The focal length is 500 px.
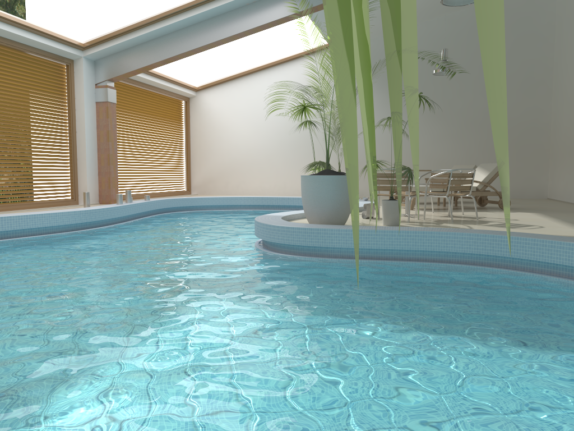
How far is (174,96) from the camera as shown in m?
14.5

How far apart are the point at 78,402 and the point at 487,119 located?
1326cm

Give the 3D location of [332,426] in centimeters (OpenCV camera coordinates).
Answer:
(17, 77, 183)

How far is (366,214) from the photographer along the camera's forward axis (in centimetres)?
733

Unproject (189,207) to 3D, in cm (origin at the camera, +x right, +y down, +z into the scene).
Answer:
(-240, -20, 1224)

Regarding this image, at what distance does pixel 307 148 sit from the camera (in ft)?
47.9

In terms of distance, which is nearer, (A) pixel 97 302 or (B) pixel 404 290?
(A) pixel 97 302

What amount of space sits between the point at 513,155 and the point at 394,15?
14.4 m

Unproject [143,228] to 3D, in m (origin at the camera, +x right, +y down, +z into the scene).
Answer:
(-2.45, 0.21, 8.46)

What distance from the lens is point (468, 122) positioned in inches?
527

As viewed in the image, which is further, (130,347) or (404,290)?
(404,290)

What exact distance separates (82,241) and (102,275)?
253 centimetres

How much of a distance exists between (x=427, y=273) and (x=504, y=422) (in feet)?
9.24

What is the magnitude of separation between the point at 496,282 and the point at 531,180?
1013 cm

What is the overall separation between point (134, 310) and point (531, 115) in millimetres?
12552

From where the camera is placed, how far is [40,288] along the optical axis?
4.03 metres

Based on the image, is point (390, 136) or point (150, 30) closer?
point (150, 30)

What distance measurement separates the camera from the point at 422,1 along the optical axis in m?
11.9

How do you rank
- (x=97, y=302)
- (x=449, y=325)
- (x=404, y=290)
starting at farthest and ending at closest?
1. (x=404, y=290)
2. (x=97, y=302)
3. (x=449, y=325)

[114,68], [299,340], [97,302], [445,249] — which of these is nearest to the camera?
[299,340]

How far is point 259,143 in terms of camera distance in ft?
49.1

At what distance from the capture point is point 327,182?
5.82 meters

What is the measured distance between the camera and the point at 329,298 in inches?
146
